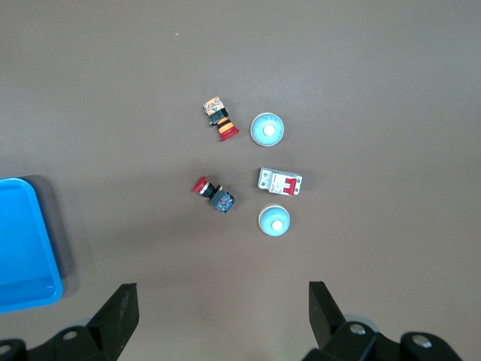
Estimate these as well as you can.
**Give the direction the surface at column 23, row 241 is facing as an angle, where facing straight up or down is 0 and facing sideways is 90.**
About 1°

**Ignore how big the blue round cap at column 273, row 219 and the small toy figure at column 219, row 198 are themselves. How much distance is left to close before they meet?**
About 5.9 centimeters

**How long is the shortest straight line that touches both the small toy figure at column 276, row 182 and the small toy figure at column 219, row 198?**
About 5.5 centimeters

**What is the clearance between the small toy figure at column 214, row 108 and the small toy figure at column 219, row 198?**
About 7.7 centimeters

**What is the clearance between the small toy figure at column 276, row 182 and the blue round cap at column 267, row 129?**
About 3.9 centimeters

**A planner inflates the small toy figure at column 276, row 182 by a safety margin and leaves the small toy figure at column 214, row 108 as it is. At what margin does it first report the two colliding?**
About 7.9 centimeters

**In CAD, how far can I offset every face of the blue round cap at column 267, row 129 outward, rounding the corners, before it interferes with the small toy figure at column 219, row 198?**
About 10.7 centimeters

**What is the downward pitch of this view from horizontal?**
About 80°

